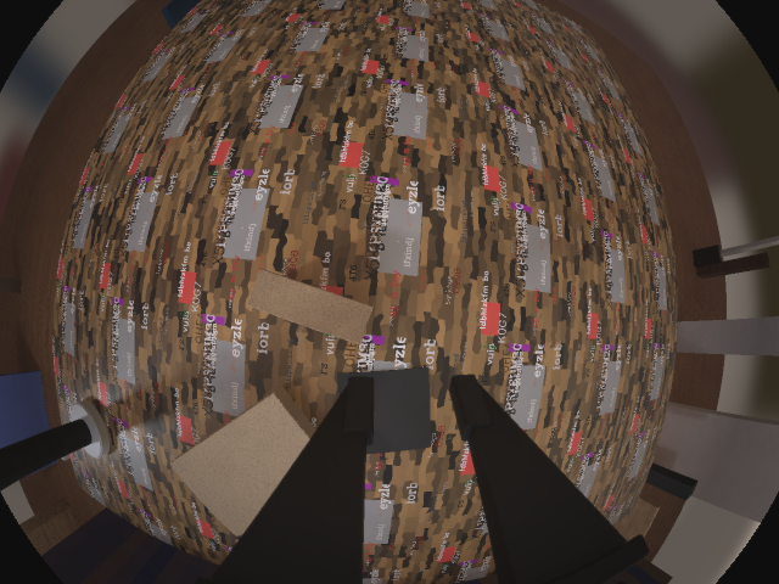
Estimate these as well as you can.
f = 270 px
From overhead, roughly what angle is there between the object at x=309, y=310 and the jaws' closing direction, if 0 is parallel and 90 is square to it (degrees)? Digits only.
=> 18
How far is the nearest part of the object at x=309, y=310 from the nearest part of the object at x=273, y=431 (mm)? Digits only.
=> 69
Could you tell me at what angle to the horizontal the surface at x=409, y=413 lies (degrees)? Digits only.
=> 0
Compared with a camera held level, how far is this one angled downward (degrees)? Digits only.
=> 82
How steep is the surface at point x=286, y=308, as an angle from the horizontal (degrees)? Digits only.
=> 0
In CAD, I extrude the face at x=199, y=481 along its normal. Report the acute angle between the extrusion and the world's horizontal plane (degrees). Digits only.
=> 90
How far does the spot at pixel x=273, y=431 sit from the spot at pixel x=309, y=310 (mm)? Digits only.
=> 123
